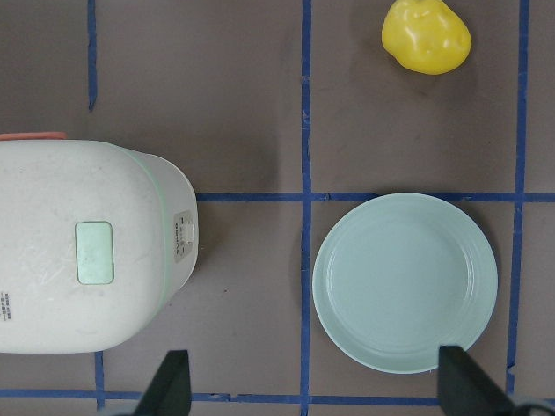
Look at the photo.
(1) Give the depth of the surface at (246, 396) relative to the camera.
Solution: It's 19.2 in away.
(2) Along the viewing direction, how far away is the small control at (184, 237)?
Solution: That's 15.0 in.
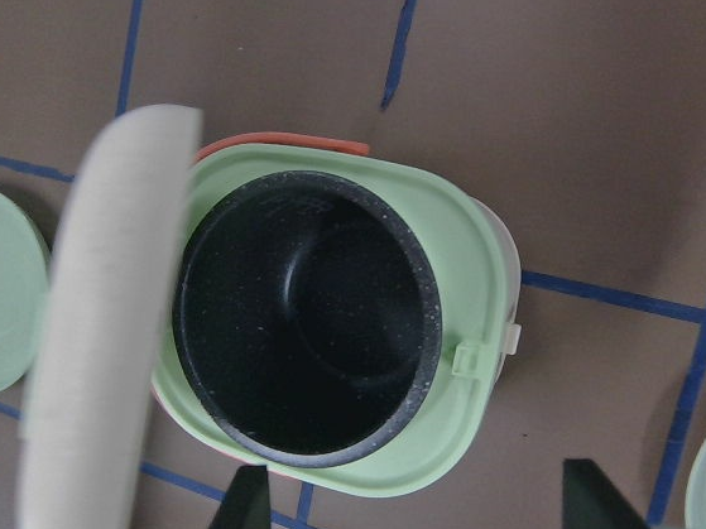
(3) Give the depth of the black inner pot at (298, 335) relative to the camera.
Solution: It's 15.4 in away.
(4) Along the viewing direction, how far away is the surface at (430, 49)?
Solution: That's 16.5 in.
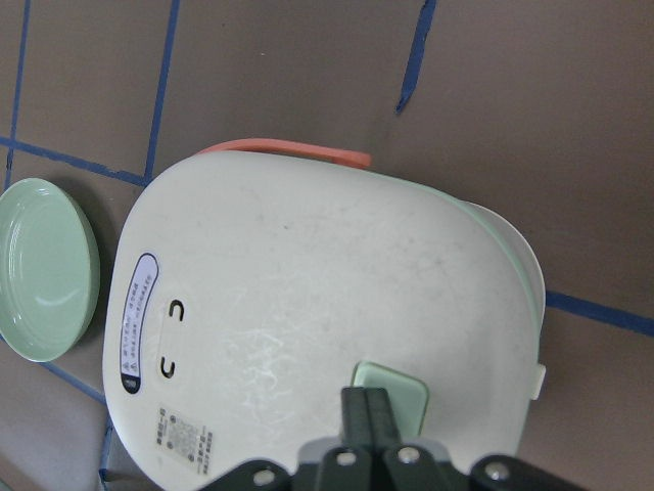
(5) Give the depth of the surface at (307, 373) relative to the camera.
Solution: It's 6.5 in away.
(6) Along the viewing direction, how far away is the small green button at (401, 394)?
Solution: That's 5.9 in.
